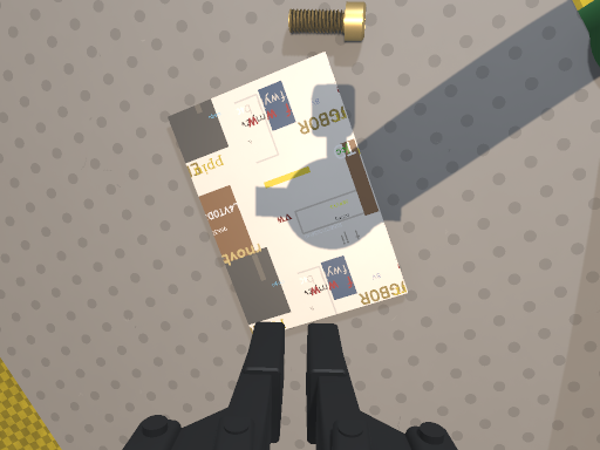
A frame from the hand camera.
How far left/right must the TCP travel to sit in line with the book? Tell me briefly. Probably 0.9 centimeters to the left.
How far left/right must the TCP travel to sit in line with the point at (206, 134)? Tell me briefly. Probably 8.8 centimeters to the left.
How far left/right must the TCP travel to sit in line with the bolt? Tell me briefly. Probably 2.7 centimeters to the right.
How far left/right must the TCP travel to sit in line with the point at (67, 102)? Tell me briefly. Probably 23.4 centimeters to the left.
